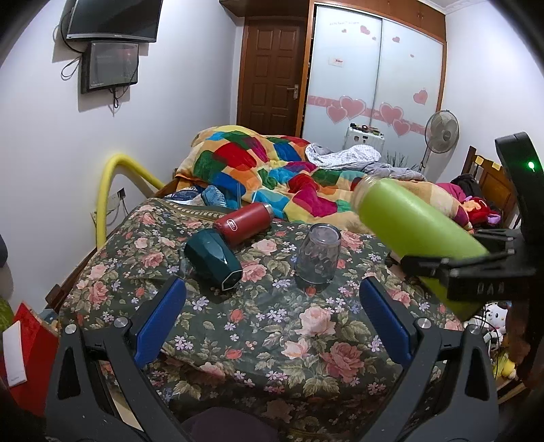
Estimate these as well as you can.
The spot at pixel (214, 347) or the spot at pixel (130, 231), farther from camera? The spot at pixel (130, 231) sits farther back.
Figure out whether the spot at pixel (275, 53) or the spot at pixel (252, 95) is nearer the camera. The spot at pixel (275, 53) sits closer.
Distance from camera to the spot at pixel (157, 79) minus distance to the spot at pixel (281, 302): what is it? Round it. The spot at pixel (157, 79) is 83 centimetres farther back.
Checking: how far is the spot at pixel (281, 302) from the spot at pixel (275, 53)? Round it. The distance is about 296 centimetres.
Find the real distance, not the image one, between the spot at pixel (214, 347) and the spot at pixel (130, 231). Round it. approx 40 centimetres
